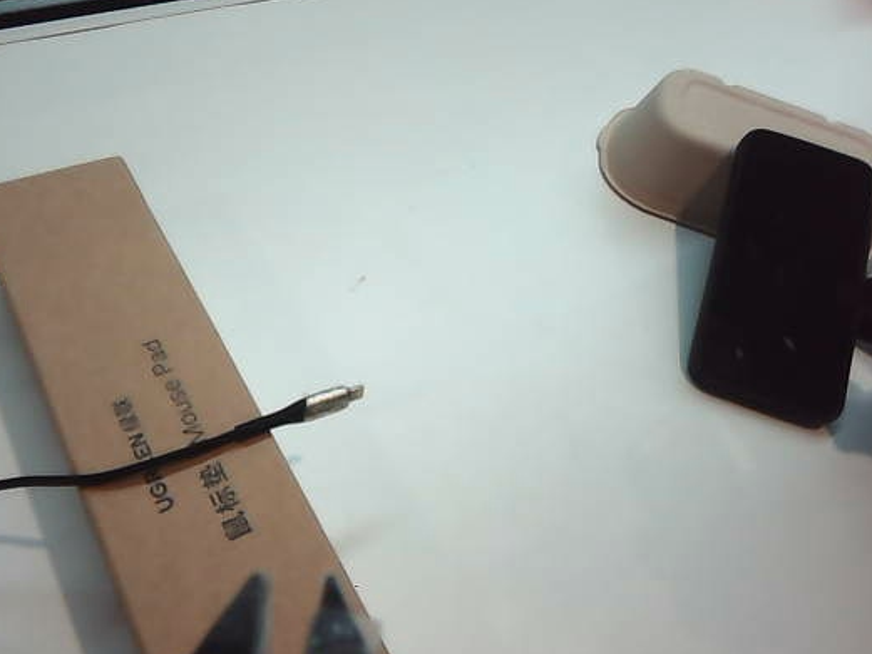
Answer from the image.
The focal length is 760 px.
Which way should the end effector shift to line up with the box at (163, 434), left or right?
left

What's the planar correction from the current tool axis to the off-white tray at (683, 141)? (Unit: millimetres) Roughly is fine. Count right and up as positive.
195, -59

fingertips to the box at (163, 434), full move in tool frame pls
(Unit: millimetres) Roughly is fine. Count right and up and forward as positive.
-64, -90, 145

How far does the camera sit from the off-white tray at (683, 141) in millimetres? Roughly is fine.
459

